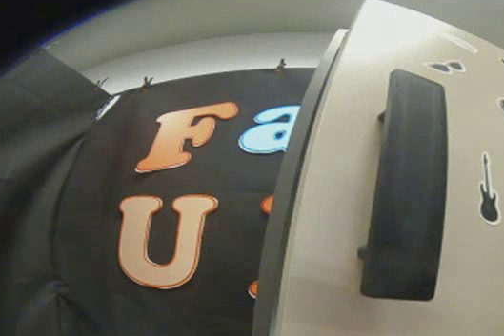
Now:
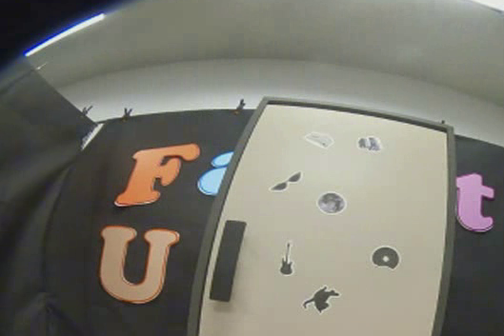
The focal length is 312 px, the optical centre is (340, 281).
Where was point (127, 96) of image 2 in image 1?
[148, 68]
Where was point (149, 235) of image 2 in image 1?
[178, 204]
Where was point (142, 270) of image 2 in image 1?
[171, 247]
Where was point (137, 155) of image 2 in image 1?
[162, 118]
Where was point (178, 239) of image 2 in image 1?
[217, 205]
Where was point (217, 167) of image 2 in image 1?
[262, 122]
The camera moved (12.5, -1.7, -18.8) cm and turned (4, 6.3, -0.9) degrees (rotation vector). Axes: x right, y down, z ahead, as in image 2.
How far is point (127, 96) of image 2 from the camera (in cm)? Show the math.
Same point in image 1: (148, 68)
Lens distortion: too large to triangulate
Estimated depth ~ 155.8 cm
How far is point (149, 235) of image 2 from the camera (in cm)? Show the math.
Same point in image 1: (178, 204)
Lens distortion: too large to triangulate
Estimated depth ~ 89.1 cm
